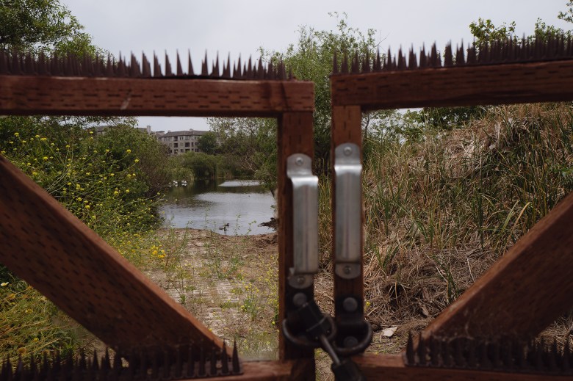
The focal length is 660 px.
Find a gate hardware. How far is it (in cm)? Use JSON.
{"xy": [347, 211], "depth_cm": 82.9}
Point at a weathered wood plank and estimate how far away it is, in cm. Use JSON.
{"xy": [290, 145], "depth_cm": 84.2}
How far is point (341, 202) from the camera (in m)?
0.830
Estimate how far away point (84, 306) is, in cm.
84.9
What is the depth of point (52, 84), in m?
0.821
